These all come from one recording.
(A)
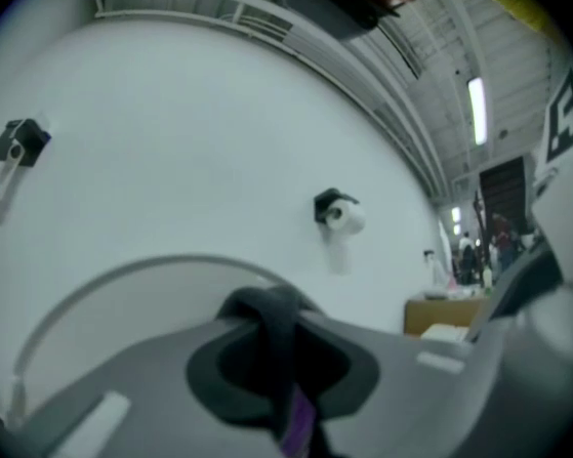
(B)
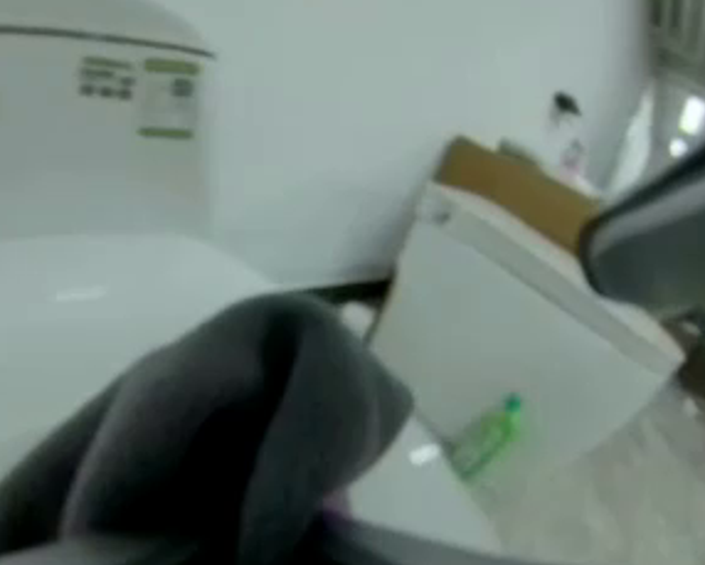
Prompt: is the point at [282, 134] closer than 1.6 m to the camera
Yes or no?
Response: Yes

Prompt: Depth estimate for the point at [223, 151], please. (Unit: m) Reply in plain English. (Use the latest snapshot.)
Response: Maybe 0.680 m.

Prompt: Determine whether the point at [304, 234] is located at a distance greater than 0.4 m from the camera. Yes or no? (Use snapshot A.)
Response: Yes

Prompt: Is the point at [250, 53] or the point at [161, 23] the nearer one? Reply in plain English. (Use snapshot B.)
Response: Pretty sure it's the point at [161, 23].

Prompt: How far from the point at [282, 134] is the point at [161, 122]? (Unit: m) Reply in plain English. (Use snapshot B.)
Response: The distance is about 0.497 m.

